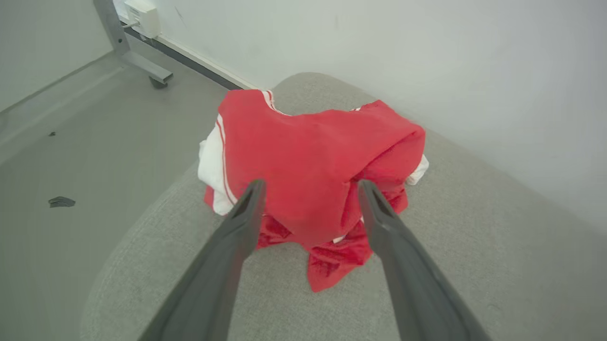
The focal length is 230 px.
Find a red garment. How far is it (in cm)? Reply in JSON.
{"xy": [308, 165], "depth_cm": 17.8}
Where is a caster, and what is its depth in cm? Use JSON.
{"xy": [158, 83], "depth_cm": 73.6}
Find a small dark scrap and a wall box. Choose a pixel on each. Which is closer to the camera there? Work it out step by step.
Small dark scrap: pixel (62, 202), depth ≈ 51.0 cm
Wall box: pixel (142, 17), depth ≈ 69.9 cm
Compare the depths: 51.0 < 69.9
Answer: small dark scrap
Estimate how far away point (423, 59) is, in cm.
47.7
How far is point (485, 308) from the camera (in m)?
0.246
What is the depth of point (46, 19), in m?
0.477
